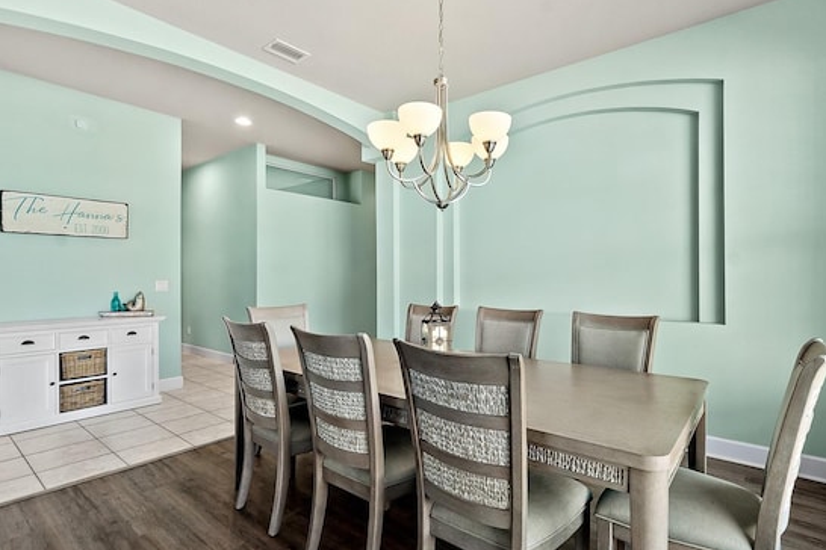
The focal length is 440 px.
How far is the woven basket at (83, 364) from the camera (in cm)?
374.2
